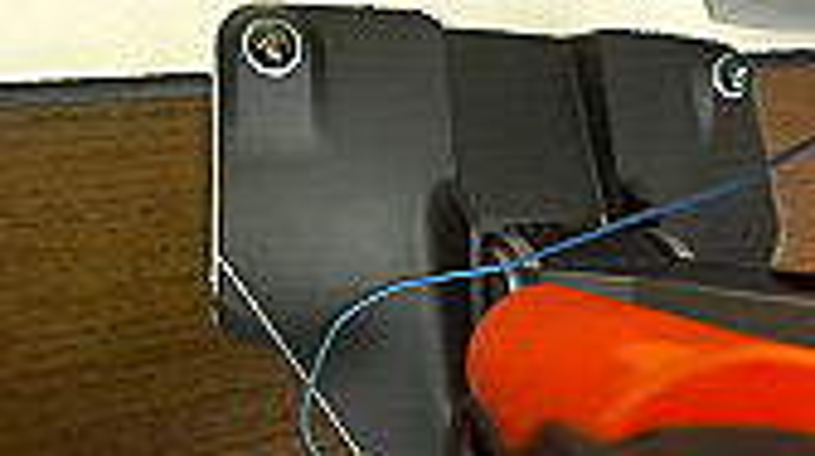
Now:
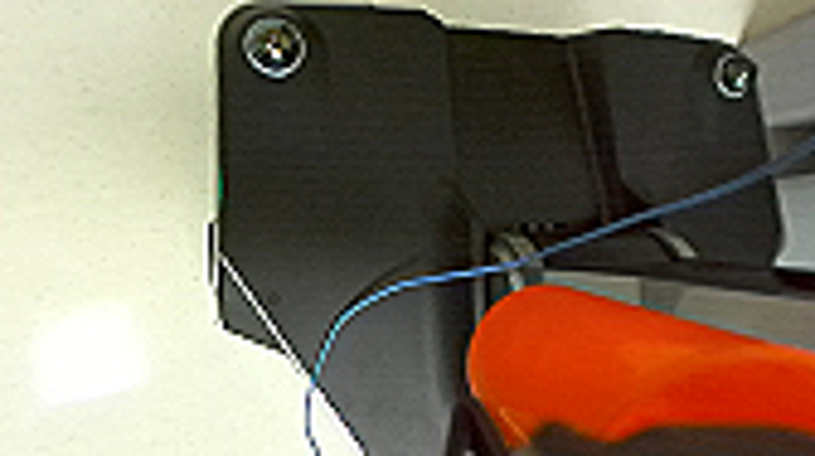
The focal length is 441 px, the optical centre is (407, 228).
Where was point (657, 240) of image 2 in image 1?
[653, 240]
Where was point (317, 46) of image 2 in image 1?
[314, 45]
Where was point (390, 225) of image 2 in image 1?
[389, 226]
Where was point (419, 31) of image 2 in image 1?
[416, 31]
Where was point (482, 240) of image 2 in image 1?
[480, 240]
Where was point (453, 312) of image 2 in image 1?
[452, 312]
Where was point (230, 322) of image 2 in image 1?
[230, 326]
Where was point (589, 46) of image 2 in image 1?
[587, 46]
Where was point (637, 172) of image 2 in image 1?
[636, 172]
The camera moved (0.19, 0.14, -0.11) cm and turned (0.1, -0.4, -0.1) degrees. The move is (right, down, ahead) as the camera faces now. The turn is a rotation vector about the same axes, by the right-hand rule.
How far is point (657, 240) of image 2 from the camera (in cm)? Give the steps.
Same point in image 1: (653, 240)
Lens distortion: small
With the camera's turn undone = (653, 240) rotated by (-0.1, 0.4, 0.1) degrees = (657, 241)
Shift in y = 241 - 240 = 1 px, too small to triangulate
Depth by eye: about 39.4 cm
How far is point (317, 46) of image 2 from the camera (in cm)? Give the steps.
Same point in image 1: (314, 45)
Lens distortion: small
With the camera's turn undone = (314, 45) rotated by (-0.1, 0.4, 0.1) degrees = (318, 46)
Shift in x = 318 - 317 = 1 px, too small to triangulate
Depth by eye: about 42.8 cm
